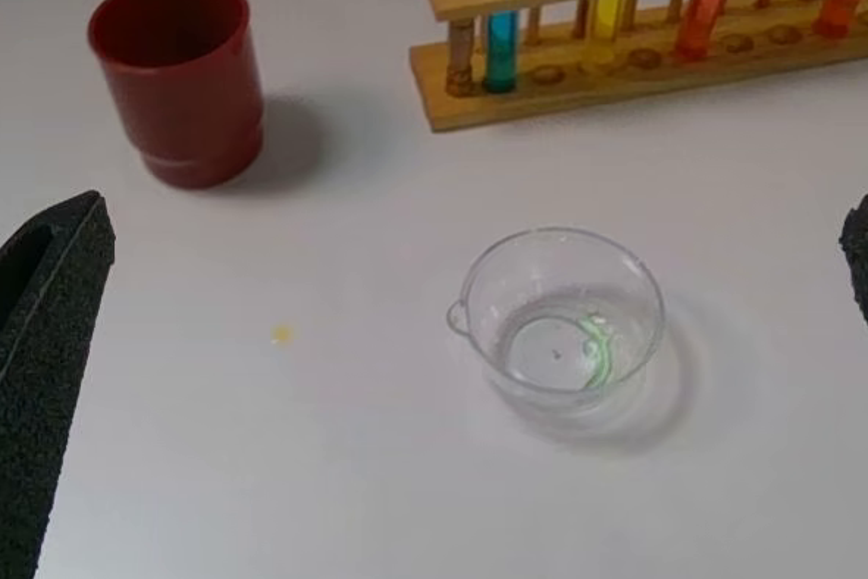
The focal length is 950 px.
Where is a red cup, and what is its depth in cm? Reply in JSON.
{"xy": [166, 31], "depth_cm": 51.6}
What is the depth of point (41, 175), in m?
0.519
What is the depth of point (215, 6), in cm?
49.9
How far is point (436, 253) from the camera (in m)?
0.479
